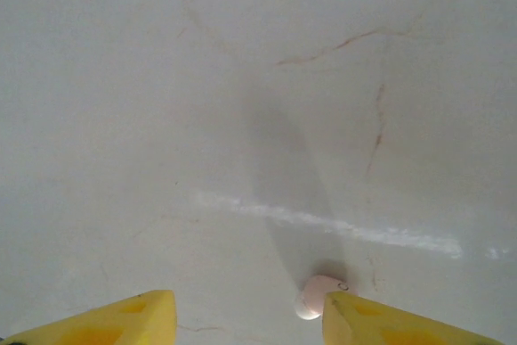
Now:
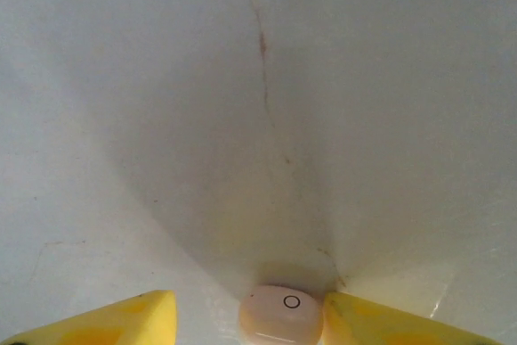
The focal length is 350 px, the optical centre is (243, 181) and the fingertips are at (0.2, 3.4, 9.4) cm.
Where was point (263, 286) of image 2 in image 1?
[316, 275]
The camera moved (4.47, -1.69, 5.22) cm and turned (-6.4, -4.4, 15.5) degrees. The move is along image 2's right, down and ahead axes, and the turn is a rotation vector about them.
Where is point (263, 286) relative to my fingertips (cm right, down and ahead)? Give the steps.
Same point in image 1: (316, 275)
Lens distortion: small
With the camera's turn undone = (316, 275) rotated by (6.4, 4.4, -15.5) degrees = (360, 210)
Disparity in x = 360 - 263 = 97 px
Pixels from centre = 360 - 243 = 117 px
Depth = (focal length * move right - pixels from centre * move ahead) / disparity = (350 * 4.47 - 117 * 5.22) / 97 = (1564.5 - 610.74) / 97 = 953.76 / 97 = 9.8 cm
Right of the camera = (x - centre x) * depth / focal length = (263 - 243) * 9.8 / 350 = 0.6 cm
Down from the camera = (y - centre y) * depth / focal length = (286 - 181) * 9.8 / 350 = 2.9 cm
Offset = (right, down, depth) - fingertips = (0.6, 2.9, 9.8) - (0.2, 3.4, 9.4) = (0.4, -0.5, 0.4) cm
Between the fingers? maybe
